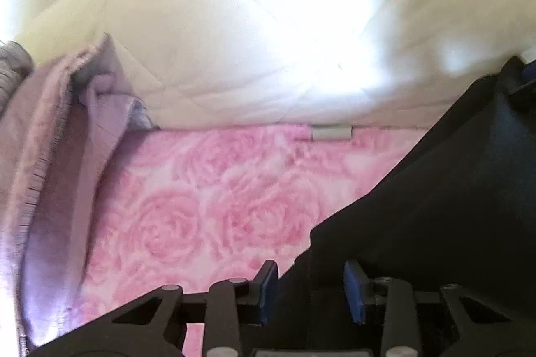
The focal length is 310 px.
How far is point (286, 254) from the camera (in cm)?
27.5
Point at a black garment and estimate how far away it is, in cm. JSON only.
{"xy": [503, 218], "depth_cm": 12.1}
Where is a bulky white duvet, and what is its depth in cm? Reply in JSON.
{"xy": [298, 33], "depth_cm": 24.1}
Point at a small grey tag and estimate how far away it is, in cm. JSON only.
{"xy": [332, 133], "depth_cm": 31.9}
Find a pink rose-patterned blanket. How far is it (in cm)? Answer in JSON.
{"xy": [203, 209], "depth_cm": 32.0}
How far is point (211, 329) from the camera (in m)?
0.067
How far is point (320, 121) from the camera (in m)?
0.317
